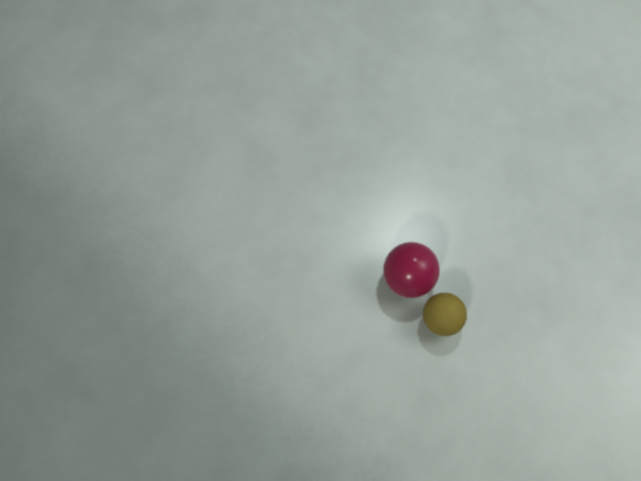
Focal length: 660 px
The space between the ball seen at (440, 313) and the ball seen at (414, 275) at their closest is 0.5 centimetres.
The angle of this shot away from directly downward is 23°.
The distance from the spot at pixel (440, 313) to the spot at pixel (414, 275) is 4.4 centimetres.
